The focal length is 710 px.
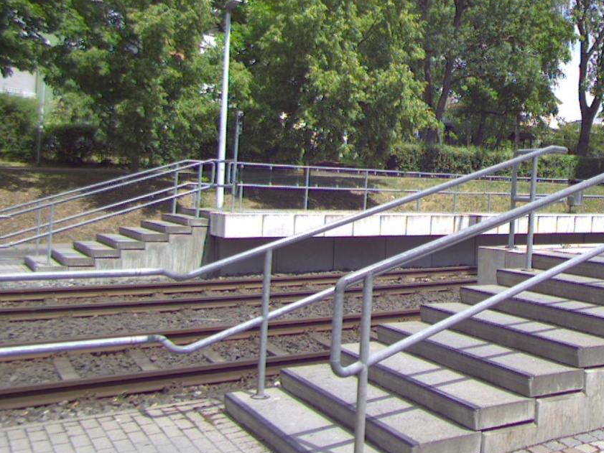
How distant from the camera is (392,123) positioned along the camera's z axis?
2239cm

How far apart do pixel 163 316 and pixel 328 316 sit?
1906mm

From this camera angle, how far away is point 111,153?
26676 mm

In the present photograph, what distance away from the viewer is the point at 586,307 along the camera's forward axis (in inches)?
178

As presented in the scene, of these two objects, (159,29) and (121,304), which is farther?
(159,29)

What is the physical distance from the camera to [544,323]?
454cm

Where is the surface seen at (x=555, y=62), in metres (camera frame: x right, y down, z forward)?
(19.95, -12.44, 53.03)

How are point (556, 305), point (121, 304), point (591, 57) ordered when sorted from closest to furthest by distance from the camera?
point (556, 305), point (121, 304), point (591, 57)

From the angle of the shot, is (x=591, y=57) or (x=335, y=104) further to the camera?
(x=591, y=57)

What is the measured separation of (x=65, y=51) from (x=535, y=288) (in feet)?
56.8

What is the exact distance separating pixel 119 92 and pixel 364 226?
10.4 m

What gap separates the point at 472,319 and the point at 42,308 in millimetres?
6103

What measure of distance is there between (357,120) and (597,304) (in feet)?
66.0

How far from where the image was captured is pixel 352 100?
2190cm

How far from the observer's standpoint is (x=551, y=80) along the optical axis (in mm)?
54287

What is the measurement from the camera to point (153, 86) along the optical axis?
19.5m

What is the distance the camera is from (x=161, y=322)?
27.3ft

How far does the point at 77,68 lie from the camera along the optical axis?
20.5 metres

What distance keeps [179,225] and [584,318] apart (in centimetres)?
928

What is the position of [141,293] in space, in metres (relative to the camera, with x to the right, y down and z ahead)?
(-2.30, 0.95, 11.02)

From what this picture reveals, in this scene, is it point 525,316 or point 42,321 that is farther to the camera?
point 42,321

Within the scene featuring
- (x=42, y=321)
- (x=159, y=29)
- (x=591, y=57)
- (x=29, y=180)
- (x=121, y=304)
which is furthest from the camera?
(x=591, y=57)

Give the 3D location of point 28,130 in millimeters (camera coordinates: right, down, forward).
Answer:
(-9162, -3196, 25975)
